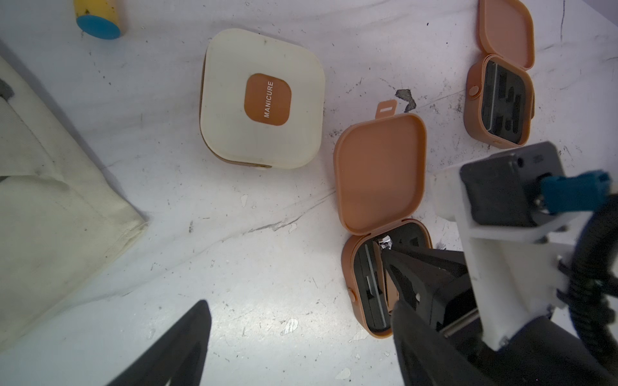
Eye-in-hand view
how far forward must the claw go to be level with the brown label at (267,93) 146 mm
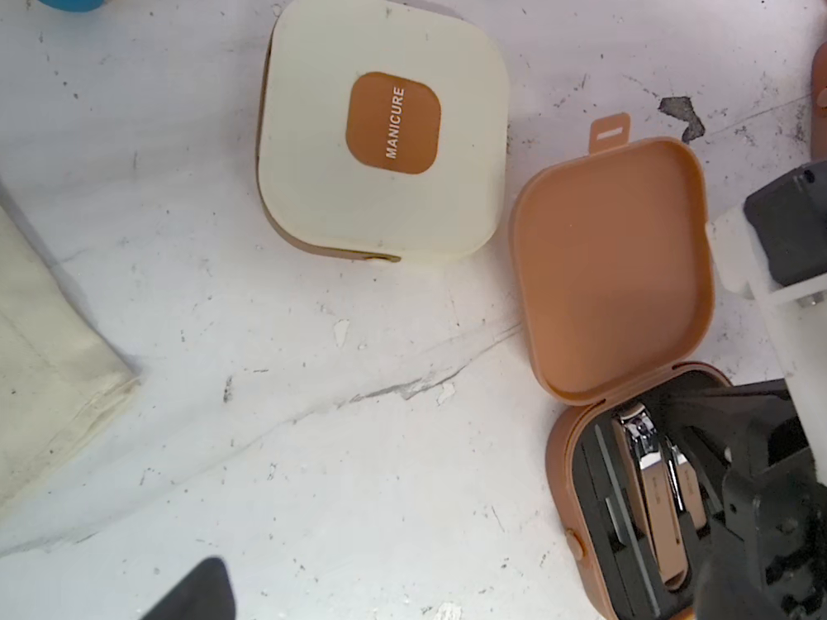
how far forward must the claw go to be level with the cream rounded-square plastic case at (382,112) 184 mm
